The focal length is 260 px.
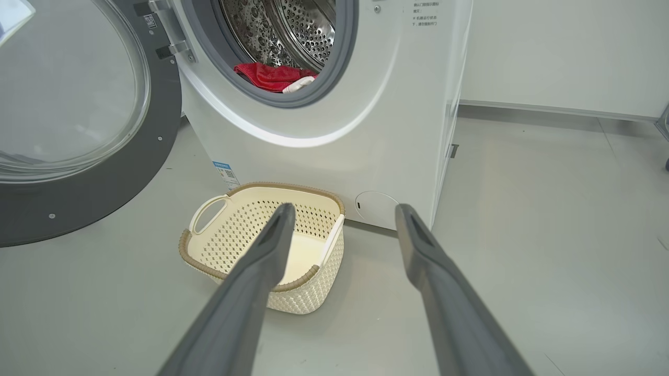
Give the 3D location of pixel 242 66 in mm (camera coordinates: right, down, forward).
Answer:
(-179, -273, 501)

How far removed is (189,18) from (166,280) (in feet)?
1.82

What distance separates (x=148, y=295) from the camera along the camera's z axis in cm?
57.3

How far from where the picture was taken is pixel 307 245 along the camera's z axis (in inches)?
24.00

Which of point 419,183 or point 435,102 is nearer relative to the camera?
point 435,102

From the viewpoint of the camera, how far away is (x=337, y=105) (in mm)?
450

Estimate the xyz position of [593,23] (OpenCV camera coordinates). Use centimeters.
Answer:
(66.8, -46.5, 61.4)

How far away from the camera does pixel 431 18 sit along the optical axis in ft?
1.01

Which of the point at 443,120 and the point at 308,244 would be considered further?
the point at 308,244

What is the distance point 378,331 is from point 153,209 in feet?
2.68

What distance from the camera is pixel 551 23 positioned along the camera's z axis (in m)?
0.65

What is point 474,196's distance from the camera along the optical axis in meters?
0.65

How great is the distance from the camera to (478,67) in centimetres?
78.7

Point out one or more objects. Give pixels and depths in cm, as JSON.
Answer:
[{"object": "pale wall", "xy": [564, 52], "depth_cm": 67.8}, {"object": "red clothes", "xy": [269, 75], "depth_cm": 51.3}, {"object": "white washing machine", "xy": [339, 104], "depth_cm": 44.6}]

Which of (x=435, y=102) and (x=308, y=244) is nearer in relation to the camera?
(x=435, y=102)

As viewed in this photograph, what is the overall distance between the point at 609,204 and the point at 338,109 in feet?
2.14

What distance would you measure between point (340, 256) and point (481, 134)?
2.307 ft

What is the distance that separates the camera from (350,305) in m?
0.48
